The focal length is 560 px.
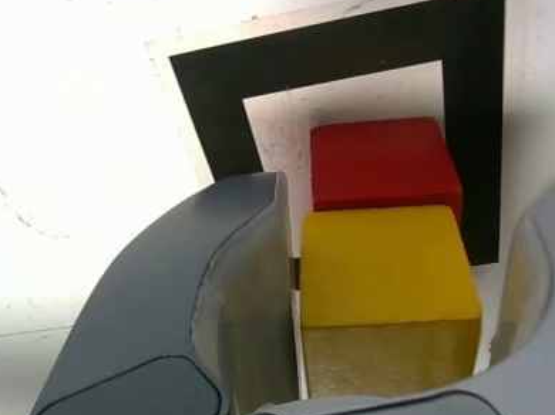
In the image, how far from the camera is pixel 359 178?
0.516 feet

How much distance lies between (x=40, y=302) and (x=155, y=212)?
0.253 feet

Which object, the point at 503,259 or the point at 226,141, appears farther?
the point at 503,259

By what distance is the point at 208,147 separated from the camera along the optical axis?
0.619ft

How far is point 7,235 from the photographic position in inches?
8.51

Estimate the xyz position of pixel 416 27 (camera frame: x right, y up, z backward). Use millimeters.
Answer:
(40, 52, -161)

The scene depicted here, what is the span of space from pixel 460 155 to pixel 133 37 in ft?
0.365

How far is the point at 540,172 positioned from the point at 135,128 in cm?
13.8

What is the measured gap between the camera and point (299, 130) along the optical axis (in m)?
0.183

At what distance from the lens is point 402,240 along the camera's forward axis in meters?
0.136

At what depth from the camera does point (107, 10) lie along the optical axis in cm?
16.1

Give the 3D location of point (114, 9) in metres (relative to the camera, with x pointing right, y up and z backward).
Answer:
(-0.047, 0.057, -0.161)

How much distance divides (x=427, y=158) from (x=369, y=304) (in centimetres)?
5.8

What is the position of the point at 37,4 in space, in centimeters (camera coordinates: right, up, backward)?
(-6.9, 5.8, -16.1)

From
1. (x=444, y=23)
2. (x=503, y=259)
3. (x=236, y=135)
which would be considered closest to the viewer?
(x=444, y=23)

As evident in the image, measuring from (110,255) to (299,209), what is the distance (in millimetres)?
79

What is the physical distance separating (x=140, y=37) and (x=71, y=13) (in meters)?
0.020

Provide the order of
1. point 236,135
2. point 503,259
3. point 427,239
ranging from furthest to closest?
point 503,259
point 236,135
point 427,239

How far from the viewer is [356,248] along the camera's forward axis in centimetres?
13.6

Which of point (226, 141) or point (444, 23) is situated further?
point (226, 141)

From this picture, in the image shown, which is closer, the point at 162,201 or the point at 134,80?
the point at 134,80

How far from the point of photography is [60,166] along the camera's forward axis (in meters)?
0.196

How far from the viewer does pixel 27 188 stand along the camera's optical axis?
7.93 inches
